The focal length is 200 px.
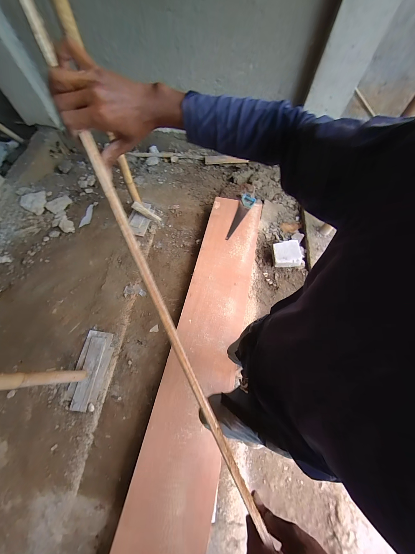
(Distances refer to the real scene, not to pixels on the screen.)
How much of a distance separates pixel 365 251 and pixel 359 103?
2.517 metres

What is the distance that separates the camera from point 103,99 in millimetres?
275

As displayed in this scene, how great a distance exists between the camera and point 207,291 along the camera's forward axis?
1.422 meters

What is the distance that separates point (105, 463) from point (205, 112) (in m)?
1.594

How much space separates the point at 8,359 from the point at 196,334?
1.222 meters

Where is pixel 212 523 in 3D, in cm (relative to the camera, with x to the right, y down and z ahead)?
(2.3, 112.0, 92.7)

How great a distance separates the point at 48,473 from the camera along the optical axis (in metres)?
1.087

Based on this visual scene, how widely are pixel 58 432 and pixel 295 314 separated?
1.513m

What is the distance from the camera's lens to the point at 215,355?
124.9cm

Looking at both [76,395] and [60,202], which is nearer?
[76,395]

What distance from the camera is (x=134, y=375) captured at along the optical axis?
130.0 centimetres

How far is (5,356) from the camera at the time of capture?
4.326 feet

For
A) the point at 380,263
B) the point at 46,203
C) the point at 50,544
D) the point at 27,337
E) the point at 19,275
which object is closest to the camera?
the point at 380,263

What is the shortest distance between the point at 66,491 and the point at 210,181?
252.3cm

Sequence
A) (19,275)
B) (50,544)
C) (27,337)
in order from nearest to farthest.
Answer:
(50,544)
(27,337)
(19,275)

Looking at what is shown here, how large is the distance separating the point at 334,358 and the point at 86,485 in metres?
1.462

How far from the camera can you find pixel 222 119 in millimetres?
331

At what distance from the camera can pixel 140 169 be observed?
226.1cm

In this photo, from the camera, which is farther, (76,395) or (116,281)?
(116,281)

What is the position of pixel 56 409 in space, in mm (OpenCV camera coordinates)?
(-897, 786, 1212)

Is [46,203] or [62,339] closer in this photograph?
[62,339]

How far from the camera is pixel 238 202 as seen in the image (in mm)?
1787

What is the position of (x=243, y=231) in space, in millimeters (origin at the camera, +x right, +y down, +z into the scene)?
(295, -371, 1653)
